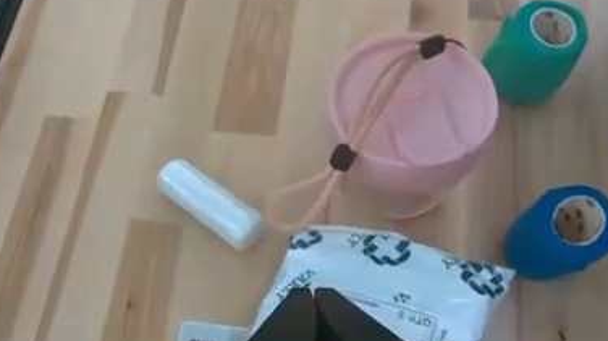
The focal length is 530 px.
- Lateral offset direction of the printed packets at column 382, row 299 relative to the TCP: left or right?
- Hmm, right.
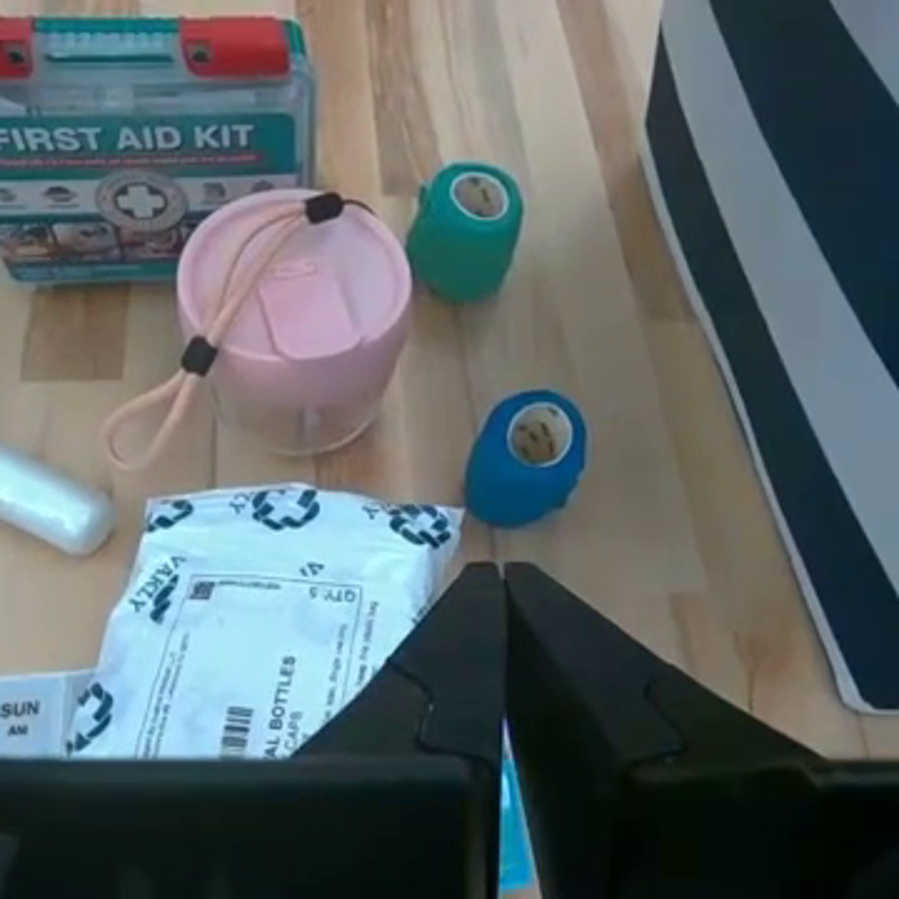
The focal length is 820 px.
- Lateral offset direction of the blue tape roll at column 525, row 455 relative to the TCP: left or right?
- Hmm, right.
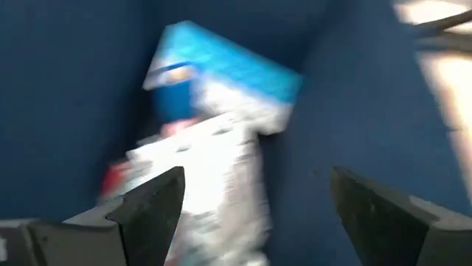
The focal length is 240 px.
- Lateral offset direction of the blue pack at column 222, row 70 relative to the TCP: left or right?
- Hmm, left.
